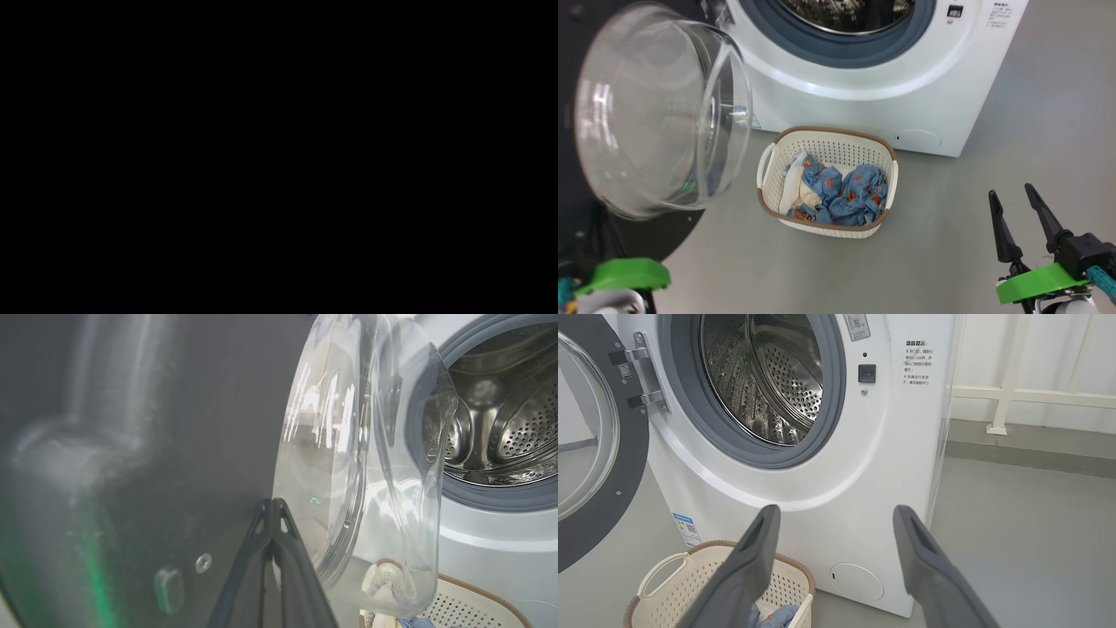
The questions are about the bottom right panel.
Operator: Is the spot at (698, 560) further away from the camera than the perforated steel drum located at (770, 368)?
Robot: no
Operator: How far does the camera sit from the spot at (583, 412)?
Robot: about 41.4 cm
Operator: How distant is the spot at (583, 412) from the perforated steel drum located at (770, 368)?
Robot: about 45.0 cm
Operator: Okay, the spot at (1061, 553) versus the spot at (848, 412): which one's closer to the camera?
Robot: the spot at (848, 412)
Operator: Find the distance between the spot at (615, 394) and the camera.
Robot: about 43.8 cm
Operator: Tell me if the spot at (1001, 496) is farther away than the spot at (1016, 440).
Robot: no
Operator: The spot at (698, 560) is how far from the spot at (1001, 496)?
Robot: about 85.4 cm
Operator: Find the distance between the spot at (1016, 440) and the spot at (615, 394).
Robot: about 120.9 cm
